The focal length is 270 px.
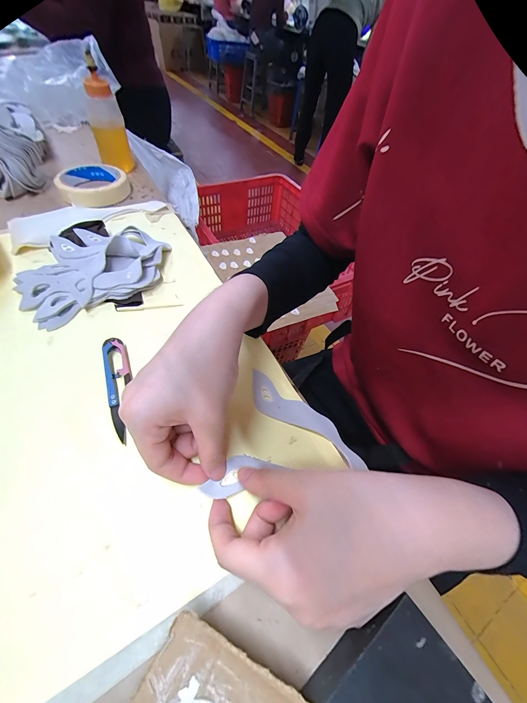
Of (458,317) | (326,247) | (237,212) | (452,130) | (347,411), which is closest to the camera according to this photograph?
(452,130)

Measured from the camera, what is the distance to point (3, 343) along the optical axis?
25.6cm

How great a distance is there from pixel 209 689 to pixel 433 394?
0.248 m

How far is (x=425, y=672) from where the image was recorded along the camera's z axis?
5.46 inches

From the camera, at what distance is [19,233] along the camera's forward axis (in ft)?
1.203

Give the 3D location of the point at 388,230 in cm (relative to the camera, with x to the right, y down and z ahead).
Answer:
(10.6, -10.2, 23.3)

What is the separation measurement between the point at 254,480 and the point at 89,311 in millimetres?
239

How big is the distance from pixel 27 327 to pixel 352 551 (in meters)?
0.328

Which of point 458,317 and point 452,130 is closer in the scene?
point 452,130

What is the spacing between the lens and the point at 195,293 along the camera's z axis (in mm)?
319

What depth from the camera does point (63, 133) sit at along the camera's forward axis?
0.567 m

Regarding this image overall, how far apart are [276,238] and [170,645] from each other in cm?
77.6

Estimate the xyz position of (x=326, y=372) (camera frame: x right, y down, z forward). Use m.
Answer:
(0.098, 0.032, 0.426)

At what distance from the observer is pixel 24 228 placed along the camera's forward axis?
1.211 feet

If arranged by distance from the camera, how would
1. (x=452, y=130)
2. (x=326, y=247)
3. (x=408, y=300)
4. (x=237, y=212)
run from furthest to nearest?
(x=237, y=212) → (x=326, y=247) → (x=408, y=300) → (x=452, y=130)

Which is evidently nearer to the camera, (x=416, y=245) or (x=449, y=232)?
(x=449, y=232)

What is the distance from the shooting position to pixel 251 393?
0.251 meters

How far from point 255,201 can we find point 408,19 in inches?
37.66

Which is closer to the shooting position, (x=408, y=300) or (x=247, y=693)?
(x=247, y=693)

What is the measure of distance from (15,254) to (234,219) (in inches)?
33.56

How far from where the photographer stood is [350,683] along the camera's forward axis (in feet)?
0.440

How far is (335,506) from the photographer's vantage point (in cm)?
14.5

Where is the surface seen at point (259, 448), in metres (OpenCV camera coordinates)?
(-0.003, 0.078, 0.223)
